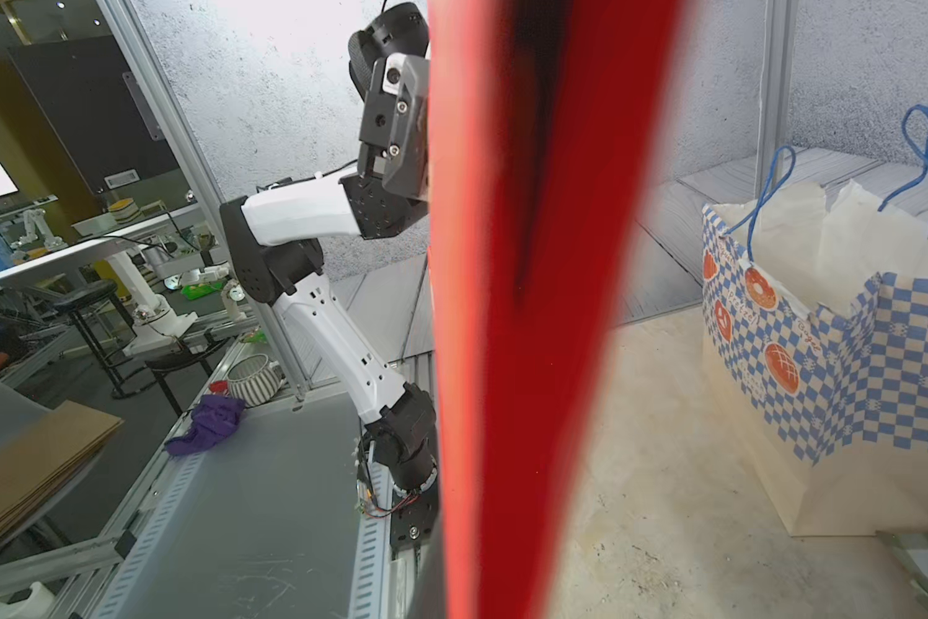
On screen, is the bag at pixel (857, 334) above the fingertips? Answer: yes
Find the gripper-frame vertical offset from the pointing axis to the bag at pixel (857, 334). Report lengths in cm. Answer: down: 11.1 cm
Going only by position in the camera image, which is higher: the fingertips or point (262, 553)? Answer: the fingertips
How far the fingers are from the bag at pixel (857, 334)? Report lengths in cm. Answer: 41.7 cm
